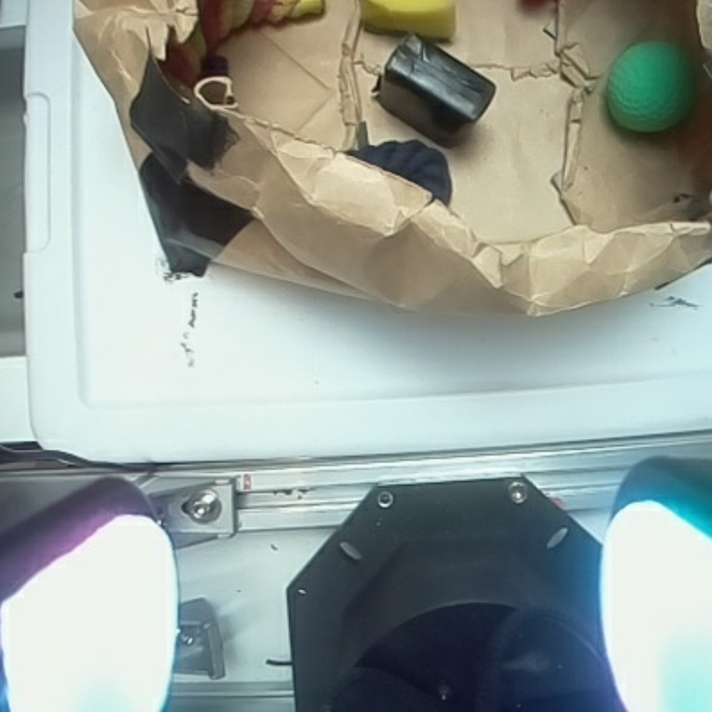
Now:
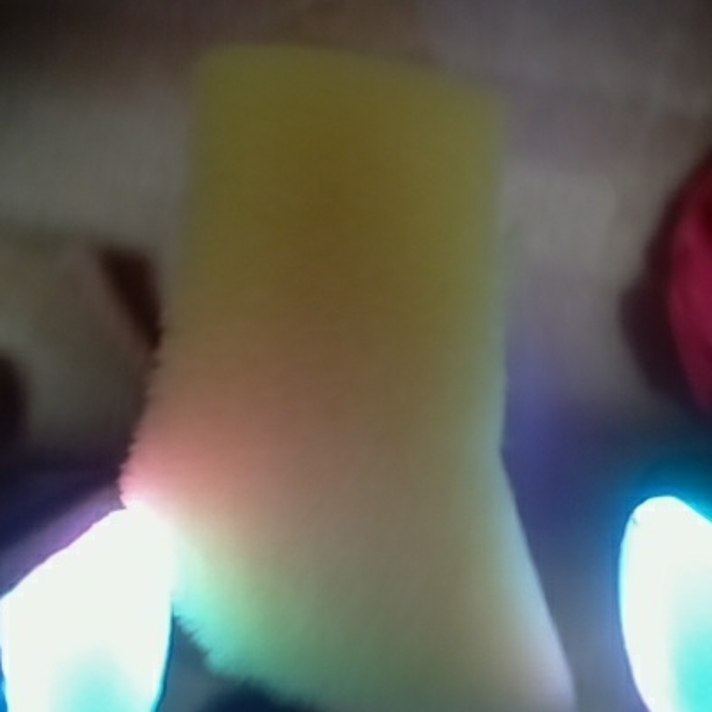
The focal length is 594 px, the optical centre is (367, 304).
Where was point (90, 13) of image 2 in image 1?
out of view
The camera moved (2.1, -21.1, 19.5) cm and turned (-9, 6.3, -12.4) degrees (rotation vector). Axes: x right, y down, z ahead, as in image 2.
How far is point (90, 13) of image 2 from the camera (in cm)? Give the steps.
Match in image 1: out of view, so can't triangulate
Estimated depth ≈ 5.7 cm
